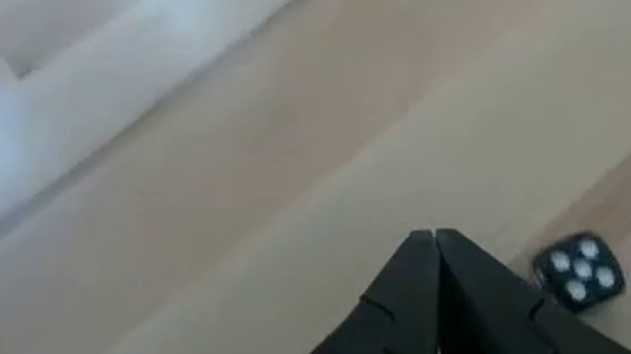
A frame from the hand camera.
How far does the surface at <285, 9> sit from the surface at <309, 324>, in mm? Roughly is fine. ~90 millimetres
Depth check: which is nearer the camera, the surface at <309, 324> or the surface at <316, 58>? the surface at <309, 324>
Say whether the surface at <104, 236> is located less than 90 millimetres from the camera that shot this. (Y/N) N
